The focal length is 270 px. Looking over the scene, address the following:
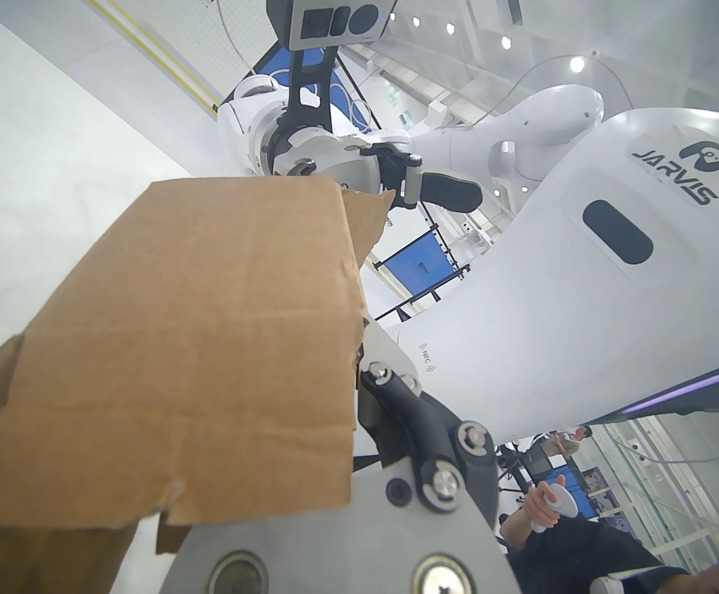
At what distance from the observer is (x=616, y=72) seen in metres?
2.71

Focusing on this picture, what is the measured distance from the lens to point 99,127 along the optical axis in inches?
15.39

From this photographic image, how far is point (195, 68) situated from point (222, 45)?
0.31 meters

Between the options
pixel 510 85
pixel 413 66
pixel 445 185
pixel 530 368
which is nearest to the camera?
pixel 445 185

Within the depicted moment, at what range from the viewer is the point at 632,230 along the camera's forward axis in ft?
0.65

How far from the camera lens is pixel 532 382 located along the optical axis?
0.27 metres

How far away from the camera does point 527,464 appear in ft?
11.62

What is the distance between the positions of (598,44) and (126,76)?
4.74 meters

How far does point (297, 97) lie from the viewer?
203 millimetres

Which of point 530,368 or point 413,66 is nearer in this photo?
point 530,368

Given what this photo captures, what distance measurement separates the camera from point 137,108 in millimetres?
1586

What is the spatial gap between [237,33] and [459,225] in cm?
405.2

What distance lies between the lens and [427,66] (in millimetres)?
5093

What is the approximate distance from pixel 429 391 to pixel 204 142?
2490 mm

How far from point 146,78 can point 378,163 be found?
2687mm

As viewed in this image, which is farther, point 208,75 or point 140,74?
point 208,75

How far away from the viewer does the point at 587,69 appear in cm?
298.7

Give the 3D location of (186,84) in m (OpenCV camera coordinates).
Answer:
(-1.343, -1.855, 2.167)

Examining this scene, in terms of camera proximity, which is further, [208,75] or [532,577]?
[208,75]

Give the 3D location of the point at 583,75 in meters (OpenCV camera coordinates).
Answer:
(3.083, -2.907, 3.083)

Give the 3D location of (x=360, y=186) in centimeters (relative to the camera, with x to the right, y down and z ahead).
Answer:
(1.2, -8.2, 19.0)

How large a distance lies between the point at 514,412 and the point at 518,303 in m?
0.12

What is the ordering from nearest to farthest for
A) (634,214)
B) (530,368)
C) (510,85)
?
(634,214)
(530,368)
(510,85)
